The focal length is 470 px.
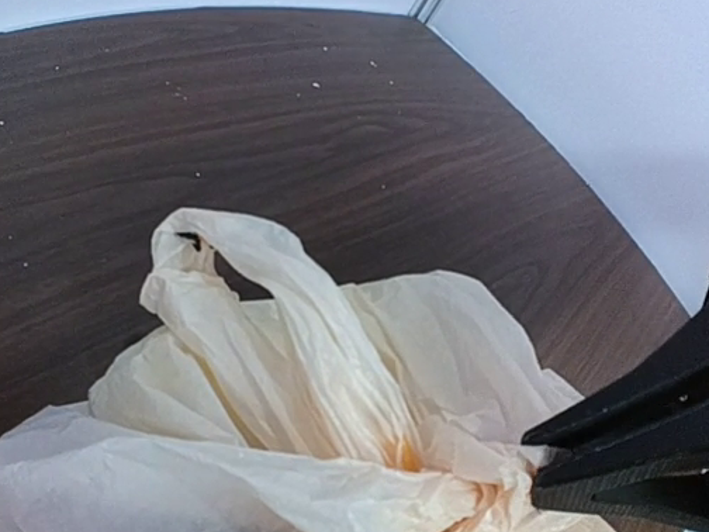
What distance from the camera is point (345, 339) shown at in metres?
0.122

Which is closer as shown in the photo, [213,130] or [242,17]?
[213,130]

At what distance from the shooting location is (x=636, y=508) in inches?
3.84

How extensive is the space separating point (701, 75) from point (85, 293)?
695 millimetres

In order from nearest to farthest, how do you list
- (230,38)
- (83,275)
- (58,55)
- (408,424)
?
(408,424) → (83,275) → (58,55) → (230,38)

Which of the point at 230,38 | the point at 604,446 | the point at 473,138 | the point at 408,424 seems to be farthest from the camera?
the point at 473,138

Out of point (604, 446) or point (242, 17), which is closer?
point (604, 446)

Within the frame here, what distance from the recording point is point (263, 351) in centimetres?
13.5

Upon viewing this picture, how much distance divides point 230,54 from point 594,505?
17.58 inches

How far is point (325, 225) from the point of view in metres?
0.330

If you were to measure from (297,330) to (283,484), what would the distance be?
0.045 meters

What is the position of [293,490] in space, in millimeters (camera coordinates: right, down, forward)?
(-13, 45, 88)

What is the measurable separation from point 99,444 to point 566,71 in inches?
27.85

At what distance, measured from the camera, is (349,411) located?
0.115 m

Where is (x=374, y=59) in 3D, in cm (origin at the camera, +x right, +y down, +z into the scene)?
(2.2, -24.4, 52.7)

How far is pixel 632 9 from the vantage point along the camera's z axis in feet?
1.673

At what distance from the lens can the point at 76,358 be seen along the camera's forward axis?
206 millimetres

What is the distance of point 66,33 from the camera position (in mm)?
344

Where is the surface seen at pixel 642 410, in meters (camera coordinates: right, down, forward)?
(0.069, 0.033, 0.095)

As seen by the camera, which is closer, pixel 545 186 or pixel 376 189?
pixel 376 189

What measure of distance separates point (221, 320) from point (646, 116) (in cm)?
63.4

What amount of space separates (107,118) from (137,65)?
8.0cm

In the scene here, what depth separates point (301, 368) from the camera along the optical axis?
0.123 meters
